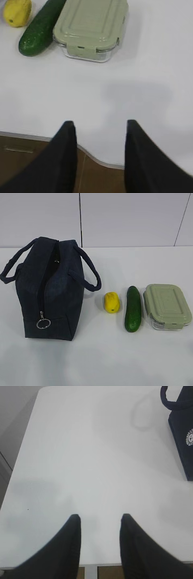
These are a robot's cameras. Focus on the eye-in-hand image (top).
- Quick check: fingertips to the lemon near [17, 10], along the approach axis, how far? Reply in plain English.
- 38.1 centimeters.
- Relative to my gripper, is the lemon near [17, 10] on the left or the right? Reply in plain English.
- Left, as far as I can tell.
